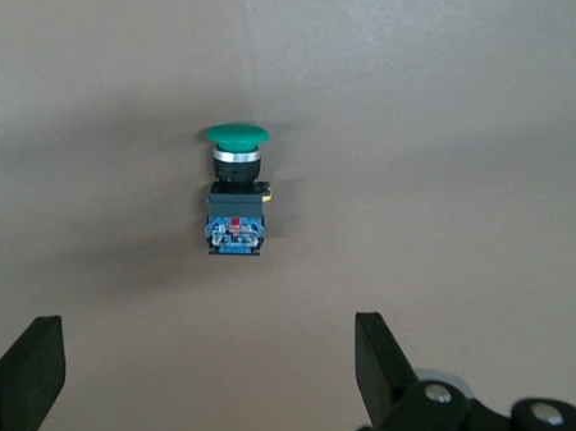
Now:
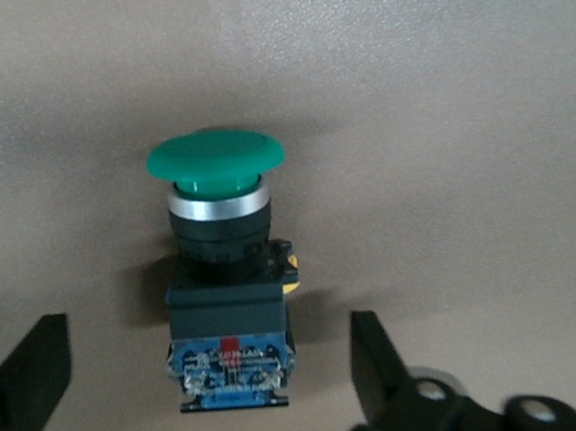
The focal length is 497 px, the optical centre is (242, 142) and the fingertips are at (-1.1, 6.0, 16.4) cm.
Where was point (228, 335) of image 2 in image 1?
[235, 217]
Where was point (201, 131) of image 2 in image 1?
[230, 122]
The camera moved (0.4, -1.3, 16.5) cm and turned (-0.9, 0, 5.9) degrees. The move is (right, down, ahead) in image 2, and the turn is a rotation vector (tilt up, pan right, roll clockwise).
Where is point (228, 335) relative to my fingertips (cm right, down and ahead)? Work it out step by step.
In image 1: (235, 217)
Lens distortion: small
Corrected for the turn = (235, 217) rotated by (0.9, 0, -5.9) degrees = (242, 209)
Disparity in y = 209 - 335 = -126 px
Pixels from centre = 209 - 142 = 67 px
Depth = (focal length · move down - pixels from centre · move ahead) / disparity = (497 · (-1.3) - 67 · 16.5) / (-126) = (-646.1 - 1105.5) / (-126) = -1751.6 / (-126) = 13.9 cm
Right of the camera = (x - centre x) · depth / focal length = (228 - 242) · 13.9 / 497 = -0.4 cm
Down from the camera = (y - centre y) · depth / focal length = (335 - 142) · 13.9 / 497 = 5.4 cm
Offset = (right, down, depth) - fingertips = (-0.4, 5.4, 13.9) - (-1.1, 6.0, 16.4) = (0.7, -0.6, -2.5) cm
Between the fingers? yes
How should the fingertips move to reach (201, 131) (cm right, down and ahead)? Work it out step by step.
In image 1: (230, 122)
Lens distortion: small
Corrected for the turn = (230, 122) rotated by (0.9, 0, -5.9) degrees = (228, 116)
Disparity in x = 228 - 201 = 27 px
Pixels from centre = 228 - 242 = -14 px
Depth = (focal length · move right - pixels from centre · move ahead) / disparity = (497 · 0.4 - (-14) · 16.5) / 27 = (198.8 - (-231)) / 27 = 429.8 / 27 = 15.9 cm
Right of the camera = (x - centre x) · depth / focal length = (201 - 242) · 15.9 / 497 = -1.3 cm
Down from the camera = (y - centre y) · depth / focal length = (131 - 142) · 15.9 / 497 = -0.4 cm
Offset = (right, down, depth) - fingertips = (-1.3, -0.4, 15.9) - (-1.1, 6.0, 16.4) = (-0.2, -6.4, -0.5) cm
Between the fingers? no
